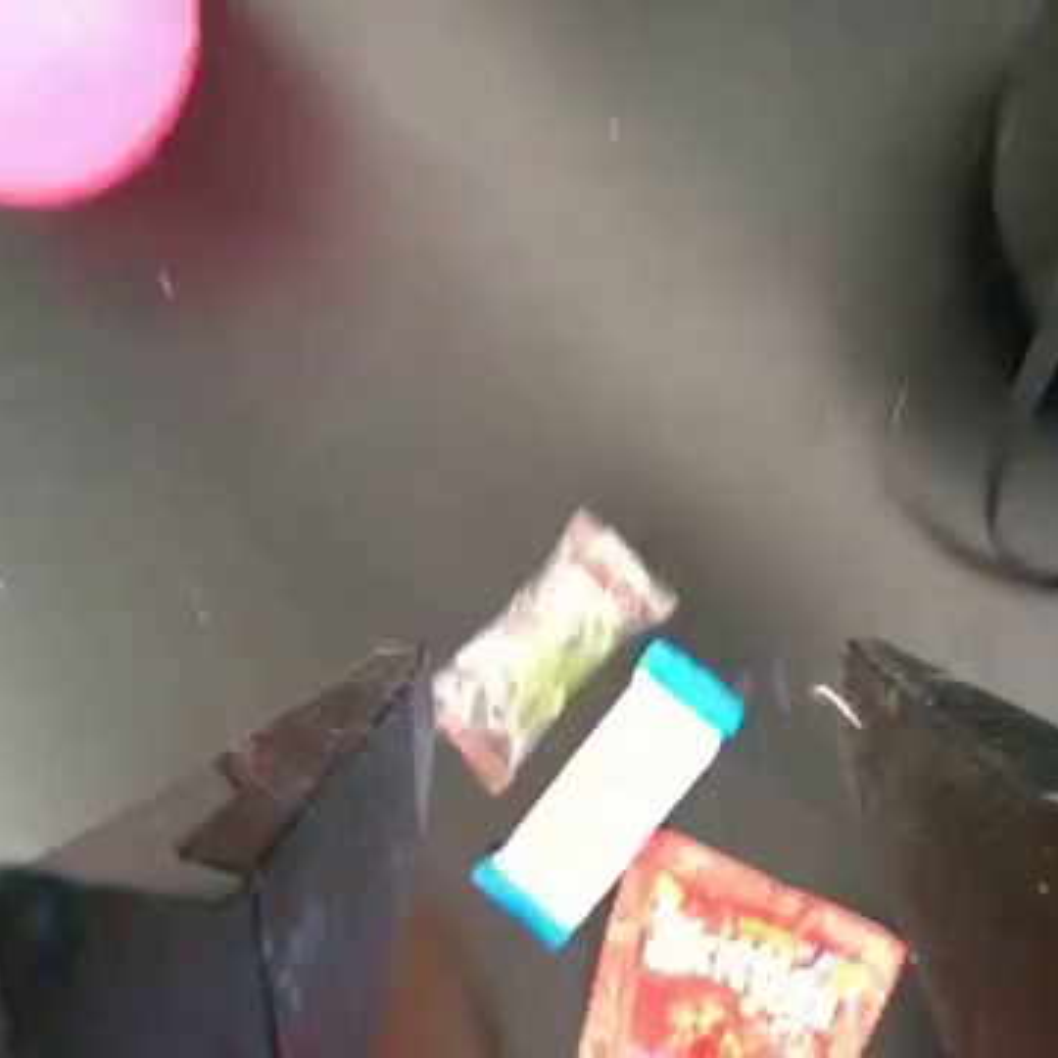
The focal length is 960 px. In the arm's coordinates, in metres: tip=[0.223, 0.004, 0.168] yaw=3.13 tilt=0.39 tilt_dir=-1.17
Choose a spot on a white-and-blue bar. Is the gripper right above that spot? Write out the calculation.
White-and-blue bar: pixel (609, 794)
Where the gripper would land: (683, 586)
Error right in the image ≈ -0.021 m
Error up in the image ≈ -0.061 m
Image right, in the arm's axes = (cos(yaw), sin(yaw)) = (cos(3.13), sin(3.13)) = (-1.000, 0.012)
Image up, in the arm's axes = (-sin(yaw), cos(yaw)) = (-0.012, -1.000)
Move = error right · image right + error up · image up = -0.021 · (-1.000, 0.012) + (-0.061) · (-0.012, -1.000) = (0.022, 0.061) m
New position = tip + move = (0.223, 0.004) + (0.022, 0.061) = (0.245, 0.065) m
Distance to move = √(0.022² + 0.061²) = 0.065 m
Lined up (within 0.02 m)? 0.065 ≥ 0.02, so no
